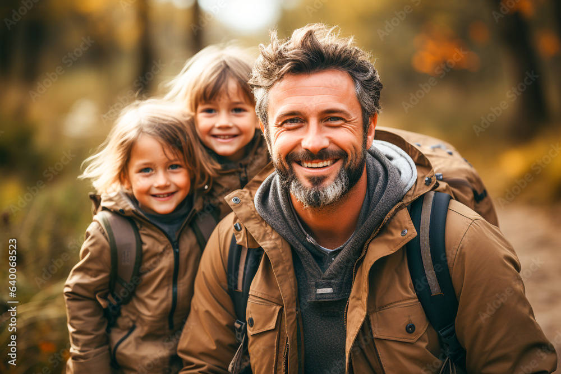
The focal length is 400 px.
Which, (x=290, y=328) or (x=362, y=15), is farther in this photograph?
(x=362, y=15)

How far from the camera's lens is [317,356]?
7.67ft

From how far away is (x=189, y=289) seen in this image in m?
2.93

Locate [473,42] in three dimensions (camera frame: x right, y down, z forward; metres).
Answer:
(6.18, -4.61, 12.65)

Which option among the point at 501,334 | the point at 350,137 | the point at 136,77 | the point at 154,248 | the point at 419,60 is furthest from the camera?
the point at 419,60

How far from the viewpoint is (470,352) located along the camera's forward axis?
6.89ft

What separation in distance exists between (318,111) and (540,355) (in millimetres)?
1711

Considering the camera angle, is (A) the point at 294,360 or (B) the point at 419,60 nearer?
(A) the point at 294,360

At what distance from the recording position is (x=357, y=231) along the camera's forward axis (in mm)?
2324

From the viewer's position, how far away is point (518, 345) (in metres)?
1.99

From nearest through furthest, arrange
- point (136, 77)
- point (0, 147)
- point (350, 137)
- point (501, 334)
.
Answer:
point (501, 334) → point (350, 137) → point (0, 147) → point (136, 77)

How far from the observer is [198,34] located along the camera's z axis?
10.0m

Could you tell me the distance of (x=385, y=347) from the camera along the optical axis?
2.12 meters

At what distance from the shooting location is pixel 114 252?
2.83 metres

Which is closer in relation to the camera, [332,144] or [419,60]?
[332,144]

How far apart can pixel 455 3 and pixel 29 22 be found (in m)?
12.8

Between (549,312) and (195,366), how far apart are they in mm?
4833

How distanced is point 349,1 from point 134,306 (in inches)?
593

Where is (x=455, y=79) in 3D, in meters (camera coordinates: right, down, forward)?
(6.00, -3.68, 13.59)

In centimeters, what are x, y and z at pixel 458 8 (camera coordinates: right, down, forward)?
(552, -555, 1227)

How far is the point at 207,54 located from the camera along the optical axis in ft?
12.2

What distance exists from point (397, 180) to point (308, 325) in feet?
3.31

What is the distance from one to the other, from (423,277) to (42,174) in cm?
788
